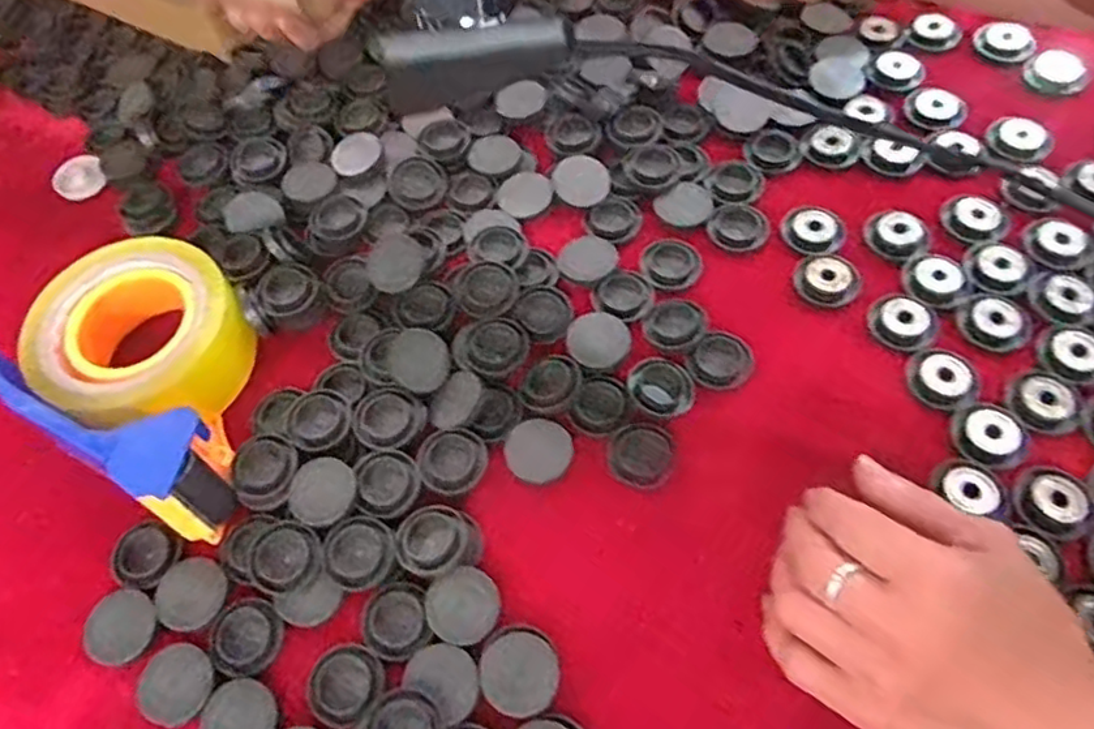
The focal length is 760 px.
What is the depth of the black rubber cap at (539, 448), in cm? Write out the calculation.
Edge pixels: (503, 452), (575, 452)
Physical size ≈ 3.5 cm
Size in pixels = 575 - 503 = 72 px
Distance from the camera = focal length · physical size / size in pixels = 760 · 3.5 / 72 = 36.9 cm
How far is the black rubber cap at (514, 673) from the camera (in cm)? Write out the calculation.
Edge pixels: (519, 626), (519, 720)
Physical size ≈ 4.0 cm
Size in pixels = 720 - 626 = 94 px
Distance from the camera = focal length · physical size / size in pixels = 760 · 4.0 / 94 = 32.3 cm
